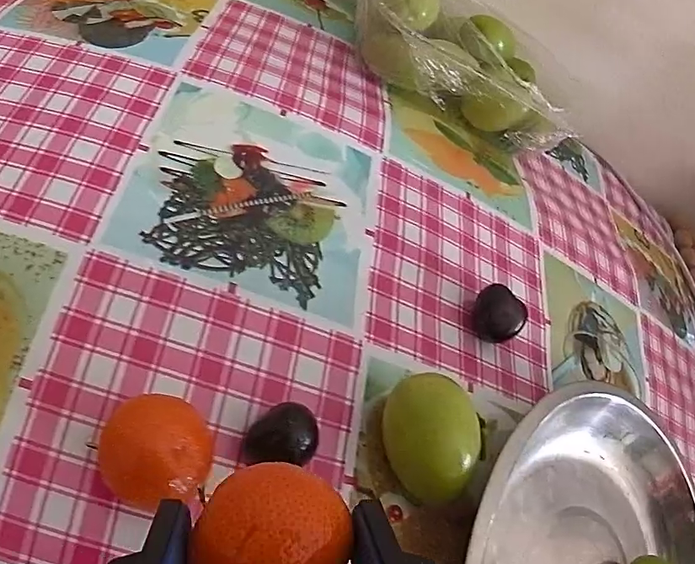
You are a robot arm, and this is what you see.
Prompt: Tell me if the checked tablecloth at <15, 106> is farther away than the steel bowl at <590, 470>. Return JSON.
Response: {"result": false}

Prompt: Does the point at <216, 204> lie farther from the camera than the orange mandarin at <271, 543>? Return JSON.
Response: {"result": true}

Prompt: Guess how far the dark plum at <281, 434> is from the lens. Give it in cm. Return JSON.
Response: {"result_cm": 16.6}

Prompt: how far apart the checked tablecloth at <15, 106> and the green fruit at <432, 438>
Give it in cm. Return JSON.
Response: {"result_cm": 24.1}

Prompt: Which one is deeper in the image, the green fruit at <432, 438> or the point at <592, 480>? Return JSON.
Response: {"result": "point at <592, 480>"}

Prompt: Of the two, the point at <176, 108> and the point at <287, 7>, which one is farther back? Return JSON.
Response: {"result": "point at <287, 7>"}

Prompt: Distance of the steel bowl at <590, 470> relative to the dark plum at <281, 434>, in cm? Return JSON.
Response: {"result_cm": 19.7}

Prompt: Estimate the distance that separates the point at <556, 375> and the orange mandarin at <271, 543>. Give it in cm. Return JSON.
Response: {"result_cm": 23.8}

